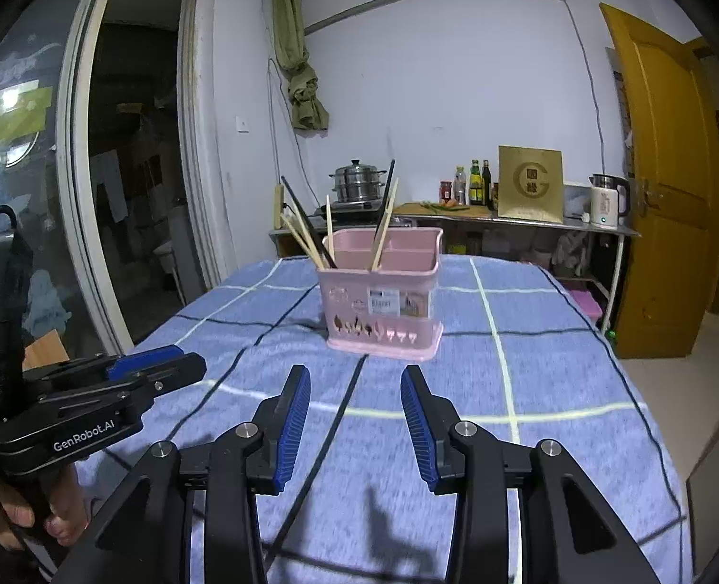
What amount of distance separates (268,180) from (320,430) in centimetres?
143.9

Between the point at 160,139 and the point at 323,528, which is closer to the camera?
the point at 323,528

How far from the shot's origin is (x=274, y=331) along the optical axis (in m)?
0.430

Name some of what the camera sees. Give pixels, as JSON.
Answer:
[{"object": "glass sliding door", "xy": [46, 196]}]

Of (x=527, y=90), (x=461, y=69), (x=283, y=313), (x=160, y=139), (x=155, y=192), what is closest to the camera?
(x=283, y=313)

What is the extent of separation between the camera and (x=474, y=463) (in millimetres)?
62

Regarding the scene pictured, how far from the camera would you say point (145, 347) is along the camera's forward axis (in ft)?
1.385

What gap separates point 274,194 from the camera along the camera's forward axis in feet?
4.796

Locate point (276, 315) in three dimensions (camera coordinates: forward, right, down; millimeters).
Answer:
(486, -142, 40)

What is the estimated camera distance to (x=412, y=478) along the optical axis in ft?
0.636

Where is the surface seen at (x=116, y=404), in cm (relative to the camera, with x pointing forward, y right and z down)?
(8.4, -10.1, 4.6)

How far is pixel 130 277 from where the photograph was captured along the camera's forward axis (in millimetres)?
2740

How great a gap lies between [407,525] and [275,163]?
1626 mm

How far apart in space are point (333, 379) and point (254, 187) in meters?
1.286

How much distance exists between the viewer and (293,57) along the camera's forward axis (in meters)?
1.274

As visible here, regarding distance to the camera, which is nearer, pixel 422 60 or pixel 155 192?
pixel 422 60

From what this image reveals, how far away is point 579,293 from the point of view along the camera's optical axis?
1.225 meters

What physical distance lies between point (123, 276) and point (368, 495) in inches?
147.38
